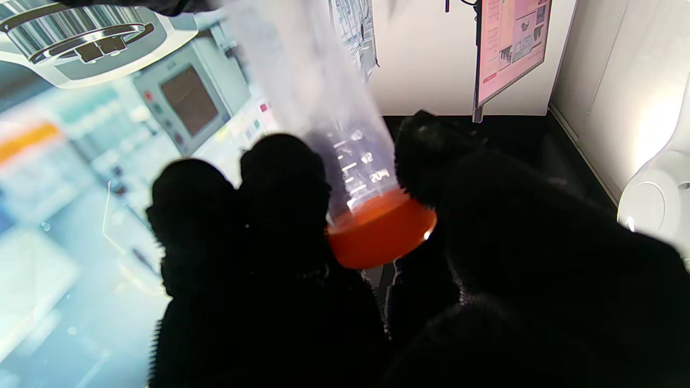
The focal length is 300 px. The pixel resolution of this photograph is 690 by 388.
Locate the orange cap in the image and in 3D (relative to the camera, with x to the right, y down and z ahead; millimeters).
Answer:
[379,231], at (12, 12, 98)

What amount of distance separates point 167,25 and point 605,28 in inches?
138.88

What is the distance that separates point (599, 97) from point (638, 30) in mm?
692

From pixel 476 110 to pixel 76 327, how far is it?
1155mm

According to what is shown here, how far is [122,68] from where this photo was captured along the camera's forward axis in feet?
2.176

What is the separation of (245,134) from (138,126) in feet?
1.499

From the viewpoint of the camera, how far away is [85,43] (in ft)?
1.934

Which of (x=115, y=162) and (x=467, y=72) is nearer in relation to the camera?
(x=115, y=162)

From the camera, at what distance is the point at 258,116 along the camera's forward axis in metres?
1.242

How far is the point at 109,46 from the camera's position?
63.8 centimetres

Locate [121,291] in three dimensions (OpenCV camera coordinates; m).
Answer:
(-0.476, 0.207, 0.627)

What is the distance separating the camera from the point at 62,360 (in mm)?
522

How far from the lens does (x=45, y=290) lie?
0.505 meters

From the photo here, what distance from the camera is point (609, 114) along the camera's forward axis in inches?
106.98

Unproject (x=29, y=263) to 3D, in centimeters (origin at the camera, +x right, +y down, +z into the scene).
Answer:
(-53.0, 11.6, 48.8)

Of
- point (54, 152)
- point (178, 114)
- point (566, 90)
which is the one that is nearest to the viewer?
point (54, 152)

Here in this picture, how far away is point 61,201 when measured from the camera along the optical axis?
21.02 inches

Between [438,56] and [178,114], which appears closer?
[178,114]
